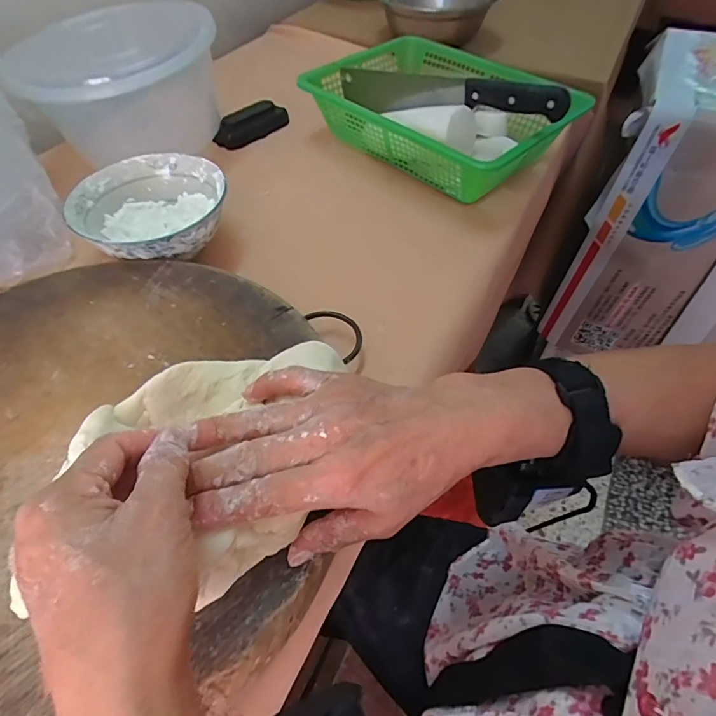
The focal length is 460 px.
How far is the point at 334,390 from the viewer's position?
0.247 meters

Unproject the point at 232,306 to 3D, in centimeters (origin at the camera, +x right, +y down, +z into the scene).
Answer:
(-10.5, -4.3, 38.3)

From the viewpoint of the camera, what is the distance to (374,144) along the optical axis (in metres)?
0.573

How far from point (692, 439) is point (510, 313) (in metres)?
1.142

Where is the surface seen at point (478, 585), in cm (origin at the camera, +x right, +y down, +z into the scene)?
(10.9, 20.6, 41.4)

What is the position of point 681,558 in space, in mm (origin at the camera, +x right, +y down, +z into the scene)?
(154, 96, 219)

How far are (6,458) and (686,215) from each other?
81.0 centimetres

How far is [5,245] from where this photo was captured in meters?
0.431

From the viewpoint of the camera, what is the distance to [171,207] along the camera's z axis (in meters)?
0.493

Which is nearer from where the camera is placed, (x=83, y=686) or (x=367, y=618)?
(x=83, y=686)

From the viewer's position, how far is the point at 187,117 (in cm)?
57.8

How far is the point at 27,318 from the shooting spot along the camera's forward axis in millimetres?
370

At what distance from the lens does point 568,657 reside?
252mm

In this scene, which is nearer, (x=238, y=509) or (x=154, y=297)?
(x=238, y=509)

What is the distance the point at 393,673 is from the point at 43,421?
38.7 cm

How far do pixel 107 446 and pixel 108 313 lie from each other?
0.209 m

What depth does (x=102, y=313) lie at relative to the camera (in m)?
0.374

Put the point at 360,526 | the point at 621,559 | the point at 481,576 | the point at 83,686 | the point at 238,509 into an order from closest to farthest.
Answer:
the point at 83,686, the point at 238,509, the point at 360,526, the point at 621,559, the point at 481,576

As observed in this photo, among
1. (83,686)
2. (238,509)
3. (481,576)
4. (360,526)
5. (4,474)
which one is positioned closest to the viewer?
(83,686)

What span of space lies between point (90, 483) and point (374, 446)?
122 mm

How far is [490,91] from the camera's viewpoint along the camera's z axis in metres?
0.486

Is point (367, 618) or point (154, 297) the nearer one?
point (154, 297)

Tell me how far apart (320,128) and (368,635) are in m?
0.617
